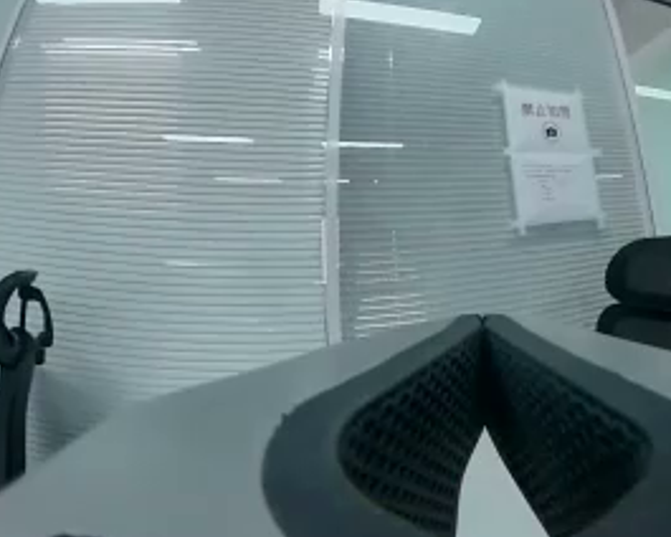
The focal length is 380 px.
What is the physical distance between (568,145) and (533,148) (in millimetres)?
138

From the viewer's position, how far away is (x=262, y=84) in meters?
1.013

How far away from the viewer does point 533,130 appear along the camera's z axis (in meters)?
1.003

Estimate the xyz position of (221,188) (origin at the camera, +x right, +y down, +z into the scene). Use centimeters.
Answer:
(-29.5, -19.0, 101.8)

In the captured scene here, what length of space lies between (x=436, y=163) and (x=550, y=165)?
1.212ft

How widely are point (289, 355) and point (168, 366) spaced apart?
0.995 ft

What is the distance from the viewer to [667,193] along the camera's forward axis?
40.92 inches

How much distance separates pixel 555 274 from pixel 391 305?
48.7 centimetres

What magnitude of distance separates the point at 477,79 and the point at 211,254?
0.896 m

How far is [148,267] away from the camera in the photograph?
3.350 ft

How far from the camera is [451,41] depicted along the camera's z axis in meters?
1.007

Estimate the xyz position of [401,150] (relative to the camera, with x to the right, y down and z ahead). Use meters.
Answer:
(0.169, -0.316, 1.012)

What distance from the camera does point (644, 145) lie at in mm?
1003

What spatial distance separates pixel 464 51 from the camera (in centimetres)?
100.8

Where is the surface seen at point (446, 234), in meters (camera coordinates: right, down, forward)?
(0.292, -0.084, 1.014)

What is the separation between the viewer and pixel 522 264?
1.015 metres

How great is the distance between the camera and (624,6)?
1.033 metres

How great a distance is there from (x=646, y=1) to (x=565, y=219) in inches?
49.81
